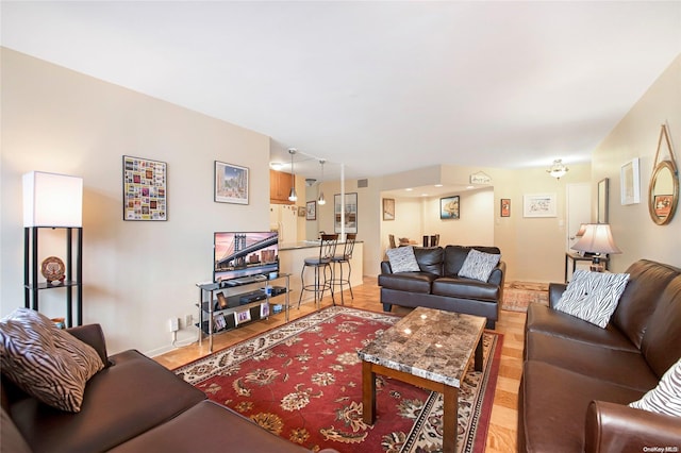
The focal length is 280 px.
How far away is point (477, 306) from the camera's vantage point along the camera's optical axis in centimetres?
333

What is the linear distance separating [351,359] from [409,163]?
13.0ft

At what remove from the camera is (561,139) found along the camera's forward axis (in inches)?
154

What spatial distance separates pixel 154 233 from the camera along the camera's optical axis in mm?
2674

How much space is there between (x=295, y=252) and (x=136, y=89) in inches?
106

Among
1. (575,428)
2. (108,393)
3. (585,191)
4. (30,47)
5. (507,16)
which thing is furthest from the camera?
(585,191)

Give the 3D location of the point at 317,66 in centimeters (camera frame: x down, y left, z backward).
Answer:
(-122, 17, -212)

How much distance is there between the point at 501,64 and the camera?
2.11m

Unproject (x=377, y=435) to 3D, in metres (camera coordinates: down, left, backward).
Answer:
(1.21, -0.21, -1.61)

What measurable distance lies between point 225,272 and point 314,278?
6.42ft

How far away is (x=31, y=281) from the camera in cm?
200

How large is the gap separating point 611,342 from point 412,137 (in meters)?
2.95

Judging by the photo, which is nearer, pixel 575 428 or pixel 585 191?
pixel 575 428

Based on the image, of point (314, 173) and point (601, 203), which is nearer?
point (601, 203)

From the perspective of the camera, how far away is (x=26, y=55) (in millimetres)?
1980

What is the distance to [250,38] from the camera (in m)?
1.81

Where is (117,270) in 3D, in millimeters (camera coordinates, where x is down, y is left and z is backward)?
(387, 1951, -2432)

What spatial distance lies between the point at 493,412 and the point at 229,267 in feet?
8.44

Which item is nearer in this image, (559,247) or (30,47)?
(30,47)

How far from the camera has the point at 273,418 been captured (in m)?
1.75

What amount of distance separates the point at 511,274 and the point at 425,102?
484 cm

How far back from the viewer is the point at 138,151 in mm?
2557

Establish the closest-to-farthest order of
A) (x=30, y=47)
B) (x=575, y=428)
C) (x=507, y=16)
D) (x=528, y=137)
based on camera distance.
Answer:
1. (x=575, y=428)
2. (x=507, y=16)
3. (x=30, y=47)
4. (x=528, y=137)
